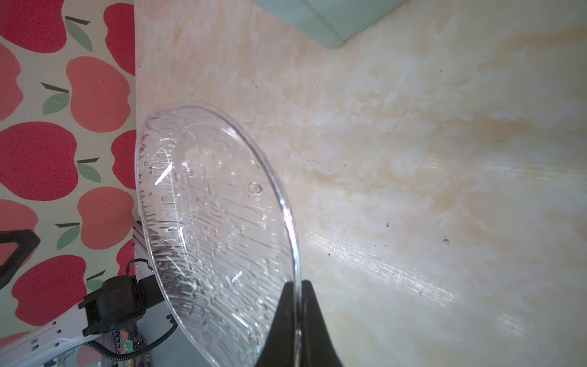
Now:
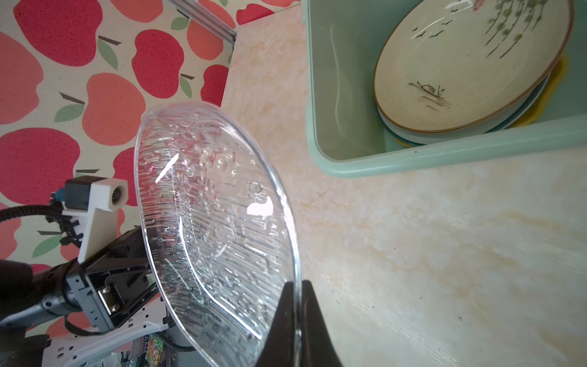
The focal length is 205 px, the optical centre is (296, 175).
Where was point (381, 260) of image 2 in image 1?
[331, 187]
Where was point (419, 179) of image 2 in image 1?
[366, 45]
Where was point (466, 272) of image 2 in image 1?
[449, 167]
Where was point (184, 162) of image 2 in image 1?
moved
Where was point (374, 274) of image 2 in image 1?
[324, 210]
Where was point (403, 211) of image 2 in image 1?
[350, 105]
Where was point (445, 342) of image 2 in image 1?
[427, 281]
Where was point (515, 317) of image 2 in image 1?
[533, 216]
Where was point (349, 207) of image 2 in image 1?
[284, 127]
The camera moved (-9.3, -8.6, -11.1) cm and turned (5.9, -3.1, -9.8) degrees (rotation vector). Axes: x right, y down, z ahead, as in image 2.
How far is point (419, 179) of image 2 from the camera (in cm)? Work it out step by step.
Match in image 1: (366, 45)
Lens distortion: small, but non-square pixels can throw off triangulation
Estimated depth ≈ 31.2 cm
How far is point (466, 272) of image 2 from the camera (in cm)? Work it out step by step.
Match in image 1: (449, 167)
Lens distortion: small, but non-square pixels can throw off triangulation
Estimated depth ≈ 26.7 cm
